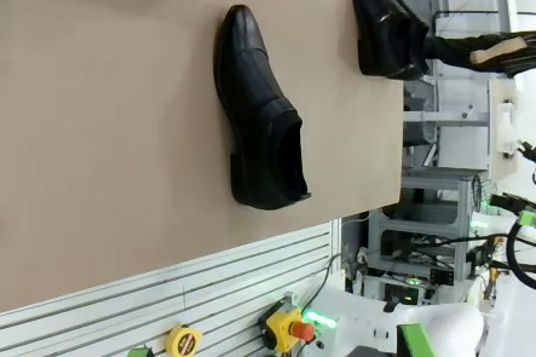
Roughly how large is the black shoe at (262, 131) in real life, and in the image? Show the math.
True size ≈ 27.2 cm
Edge pixels: (243, 6), (275, 209)
Apparent size = √((275 - 243)² + (209 - 6)²) = 206 px
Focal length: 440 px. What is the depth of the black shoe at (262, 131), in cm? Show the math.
Depth = focal length · true size / apparent size = 440 · 27.2 / 206 = 58.1 cm
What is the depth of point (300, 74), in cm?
69.5
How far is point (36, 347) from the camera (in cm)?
52.9
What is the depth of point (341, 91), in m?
0.806
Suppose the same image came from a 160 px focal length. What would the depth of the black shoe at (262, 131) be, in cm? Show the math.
Depth = focal length · true size / apparent size = 160 · 27.2 / 206 = 21.1 cm
